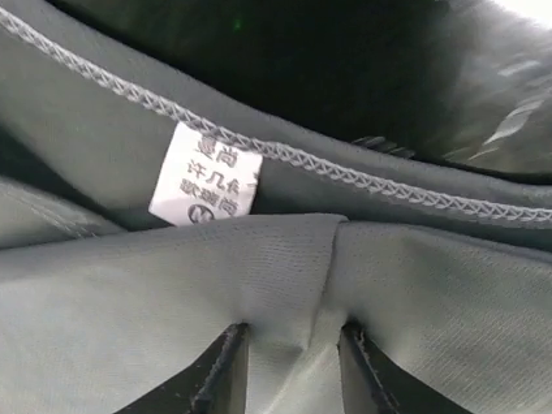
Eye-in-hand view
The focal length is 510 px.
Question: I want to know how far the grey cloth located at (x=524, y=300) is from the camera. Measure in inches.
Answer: Estimated at 4.9 inches.

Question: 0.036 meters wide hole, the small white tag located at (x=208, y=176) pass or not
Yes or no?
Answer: yes

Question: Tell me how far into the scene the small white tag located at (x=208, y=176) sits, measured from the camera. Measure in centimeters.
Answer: 12.1 centimeters or so.

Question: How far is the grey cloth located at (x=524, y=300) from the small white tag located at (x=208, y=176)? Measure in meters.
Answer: About 0.082 meters, straight-line.

